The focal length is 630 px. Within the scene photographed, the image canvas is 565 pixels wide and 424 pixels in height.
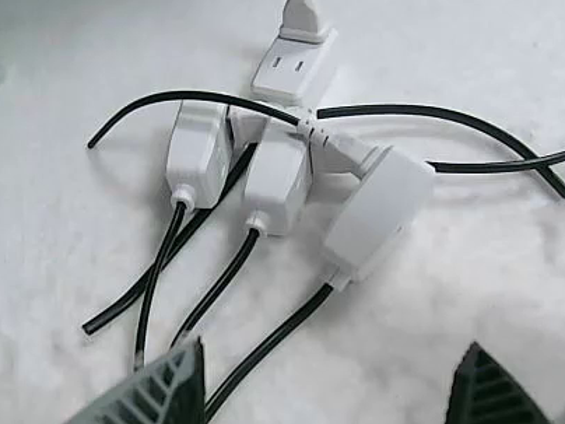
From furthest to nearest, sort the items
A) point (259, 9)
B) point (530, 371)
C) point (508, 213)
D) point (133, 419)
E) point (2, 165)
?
point (259, 9), point (2, 165), point (508, 213), point (530, 371), point (133, 419)

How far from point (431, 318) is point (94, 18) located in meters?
0.271

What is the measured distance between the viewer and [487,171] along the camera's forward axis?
26.2cm

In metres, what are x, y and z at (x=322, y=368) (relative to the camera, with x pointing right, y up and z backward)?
(0.015, -0.057, -0.230)

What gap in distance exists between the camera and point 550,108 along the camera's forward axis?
290 mm

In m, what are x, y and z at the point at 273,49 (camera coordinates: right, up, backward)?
(-0.005, 0.078, -0.310)

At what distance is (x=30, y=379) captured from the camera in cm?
24.3

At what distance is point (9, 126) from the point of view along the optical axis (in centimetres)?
33.5

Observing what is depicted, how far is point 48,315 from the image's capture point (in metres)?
0.260

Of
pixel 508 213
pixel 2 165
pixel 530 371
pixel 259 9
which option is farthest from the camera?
pixel 259 9

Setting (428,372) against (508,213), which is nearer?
(428,372)

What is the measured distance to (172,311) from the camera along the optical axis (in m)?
0.253

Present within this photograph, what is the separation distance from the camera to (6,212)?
0.978 feet

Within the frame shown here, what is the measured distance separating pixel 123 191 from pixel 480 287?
0.536ft

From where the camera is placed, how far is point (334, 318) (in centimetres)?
24.2

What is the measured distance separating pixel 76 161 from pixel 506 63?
21.3 cm

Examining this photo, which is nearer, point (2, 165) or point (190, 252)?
point (190, 252)

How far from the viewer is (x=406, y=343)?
0.762 ft

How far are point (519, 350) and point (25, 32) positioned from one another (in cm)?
32.7

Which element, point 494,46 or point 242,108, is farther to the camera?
point 494,46

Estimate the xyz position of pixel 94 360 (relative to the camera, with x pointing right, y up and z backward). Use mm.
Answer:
(-75, -59, -244)

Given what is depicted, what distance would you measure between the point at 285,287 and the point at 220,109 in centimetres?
8.2

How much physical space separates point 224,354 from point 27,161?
0.156 metres
